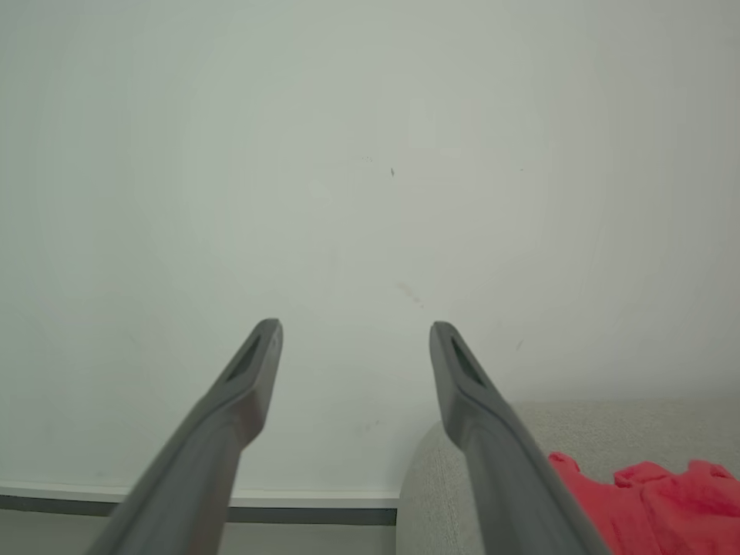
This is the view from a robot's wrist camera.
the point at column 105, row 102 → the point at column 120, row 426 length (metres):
0.491
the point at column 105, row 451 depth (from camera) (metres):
0.614
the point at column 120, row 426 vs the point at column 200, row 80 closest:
point at column 200, row 80
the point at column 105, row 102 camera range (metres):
0.473
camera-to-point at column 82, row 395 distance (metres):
0.585
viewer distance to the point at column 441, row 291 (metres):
0.523
